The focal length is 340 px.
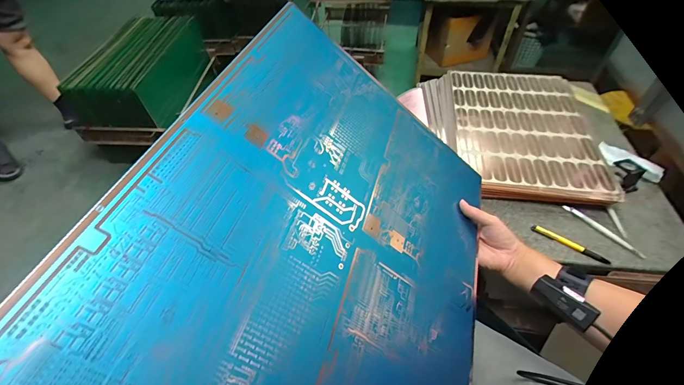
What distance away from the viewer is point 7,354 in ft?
0.58

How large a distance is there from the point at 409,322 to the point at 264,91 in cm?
29.6

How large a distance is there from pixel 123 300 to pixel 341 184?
0.744 feet

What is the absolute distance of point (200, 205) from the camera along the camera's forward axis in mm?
271

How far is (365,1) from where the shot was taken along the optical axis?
70.82 inches

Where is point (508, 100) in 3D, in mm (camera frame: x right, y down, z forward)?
(431, -238, 869)

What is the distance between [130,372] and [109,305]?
4.3cm

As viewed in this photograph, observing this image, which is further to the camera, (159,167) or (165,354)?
(159,167)

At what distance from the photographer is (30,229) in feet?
4.21

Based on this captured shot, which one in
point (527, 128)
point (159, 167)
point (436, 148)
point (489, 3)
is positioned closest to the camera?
point (159, 167)

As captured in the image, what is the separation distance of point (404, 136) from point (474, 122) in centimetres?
41.0

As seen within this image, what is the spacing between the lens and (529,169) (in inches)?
28.53

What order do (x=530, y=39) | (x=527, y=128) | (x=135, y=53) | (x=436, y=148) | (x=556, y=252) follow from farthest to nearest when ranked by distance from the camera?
(x=530, y=39) → (x=135, y=53) → (x=527, y=128) → (x=556, y=252) → (x=436, y=148)

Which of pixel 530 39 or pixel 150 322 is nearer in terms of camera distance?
pixel 150 322

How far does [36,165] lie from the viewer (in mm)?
1508

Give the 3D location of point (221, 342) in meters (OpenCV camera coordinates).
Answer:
(-0.088, 0.109, 0.244)

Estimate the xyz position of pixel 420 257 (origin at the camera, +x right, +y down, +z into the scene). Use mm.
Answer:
(97, 80, 413)

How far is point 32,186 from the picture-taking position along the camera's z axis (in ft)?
4.74

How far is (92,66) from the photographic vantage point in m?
1.54

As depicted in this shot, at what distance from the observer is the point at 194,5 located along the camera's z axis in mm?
1744

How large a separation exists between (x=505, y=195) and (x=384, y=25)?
184.7 cm

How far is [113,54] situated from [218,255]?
5.645ft
